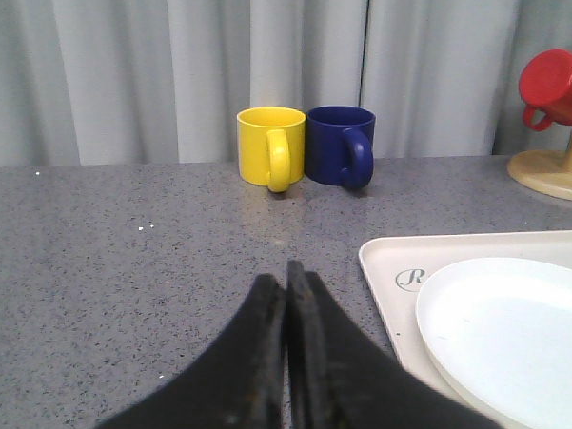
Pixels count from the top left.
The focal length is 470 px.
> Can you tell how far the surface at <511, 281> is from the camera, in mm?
409
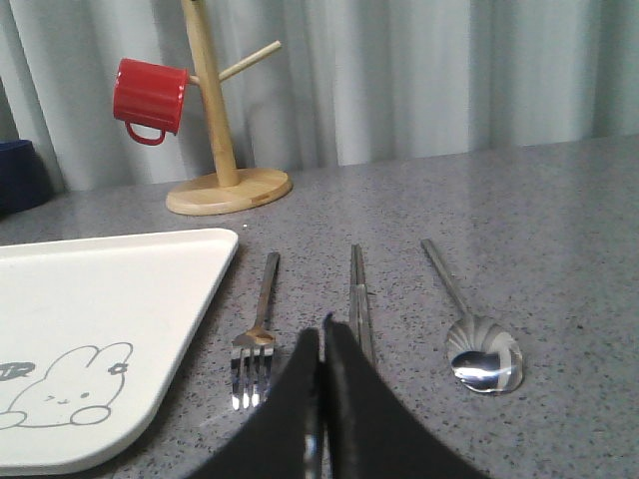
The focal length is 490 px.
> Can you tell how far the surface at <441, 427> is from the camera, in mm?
223
